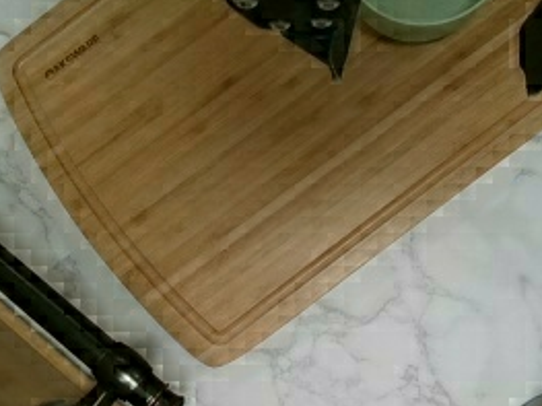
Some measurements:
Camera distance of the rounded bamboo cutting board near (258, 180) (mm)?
Its depth is about 474 mm.

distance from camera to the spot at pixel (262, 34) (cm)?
It's 48.2 cm away.

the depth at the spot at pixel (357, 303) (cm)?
Around 47.5 cm.

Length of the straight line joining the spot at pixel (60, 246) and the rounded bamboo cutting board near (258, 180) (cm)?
16.0 cm or so.

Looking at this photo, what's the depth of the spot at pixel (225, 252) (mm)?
Around 473 mm.

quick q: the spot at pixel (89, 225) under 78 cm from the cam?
yes

